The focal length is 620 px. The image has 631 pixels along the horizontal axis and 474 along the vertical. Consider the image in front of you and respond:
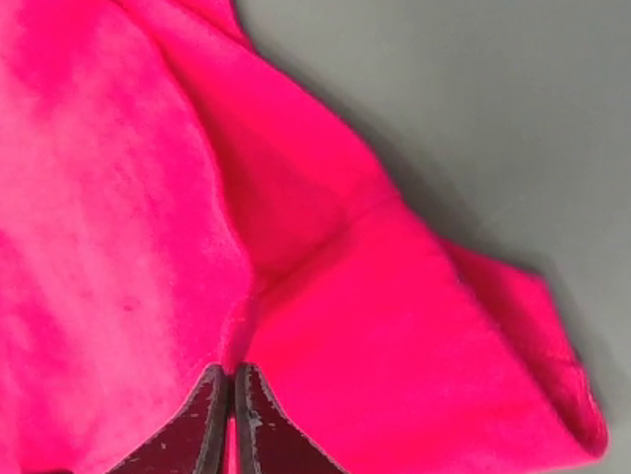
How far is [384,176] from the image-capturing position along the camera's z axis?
0.177 meters

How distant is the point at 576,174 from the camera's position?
0.513ft

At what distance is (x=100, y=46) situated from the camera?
197 mm

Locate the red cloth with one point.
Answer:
(92, 221)

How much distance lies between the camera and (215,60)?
18.9 cm

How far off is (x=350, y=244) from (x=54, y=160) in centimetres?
11.8

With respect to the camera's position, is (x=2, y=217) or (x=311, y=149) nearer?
(x=311, y=149)

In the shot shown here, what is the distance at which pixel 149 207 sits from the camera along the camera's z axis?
0.209 metres

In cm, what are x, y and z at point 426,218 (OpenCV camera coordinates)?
(3.0, -0.5, 17.7)

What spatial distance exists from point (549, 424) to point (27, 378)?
0.217 m

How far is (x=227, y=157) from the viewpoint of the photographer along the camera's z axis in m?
0.193

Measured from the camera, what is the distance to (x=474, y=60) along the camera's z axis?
6.30 inches

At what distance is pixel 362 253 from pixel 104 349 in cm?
12.5

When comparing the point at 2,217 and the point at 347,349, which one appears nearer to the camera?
the point at 347,349

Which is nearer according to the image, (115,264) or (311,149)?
(311,149)

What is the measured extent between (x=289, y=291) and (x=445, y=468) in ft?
0.231

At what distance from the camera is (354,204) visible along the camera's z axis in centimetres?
18.2

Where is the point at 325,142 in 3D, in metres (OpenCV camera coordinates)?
(0.002, -0.027, 0.181)
